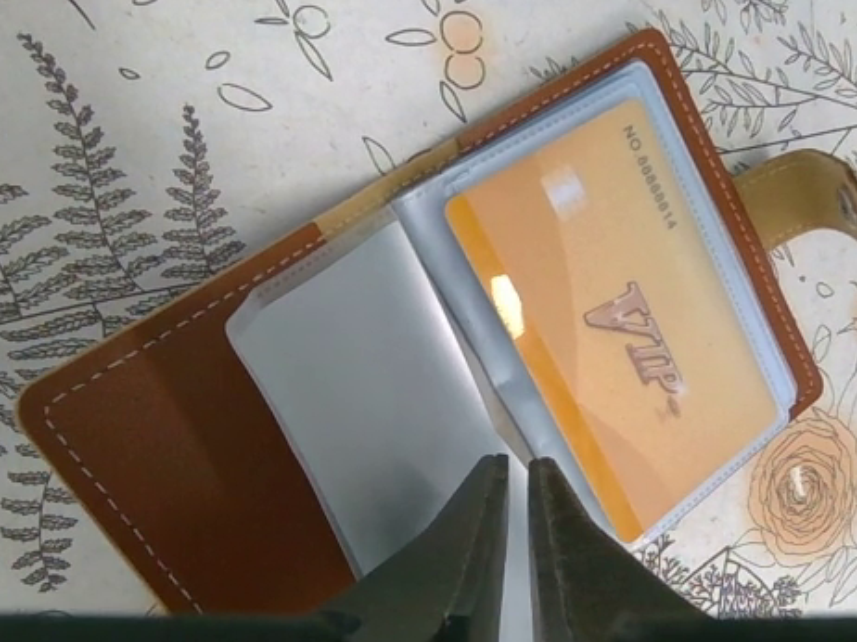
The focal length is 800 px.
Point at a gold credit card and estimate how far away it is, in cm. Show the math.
Location: (574, 225)
Edges: (538, 150), (712, 473)
Size in pixels = sqrt((712 - 538)^2 + (473 - 150)^2) = 367 px
True size: about 8.4 cm
Distance from the camera = focal length * true size / size in pixels = 800 * 8.4 / 367 = 18.3 cm
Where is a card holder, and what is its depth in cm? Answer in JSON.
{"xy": [147, 420], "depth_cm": 13.0}
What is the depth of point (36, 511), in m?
0.145
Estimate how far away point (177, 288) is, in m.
0.152
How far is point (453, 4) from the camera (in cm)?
16.9
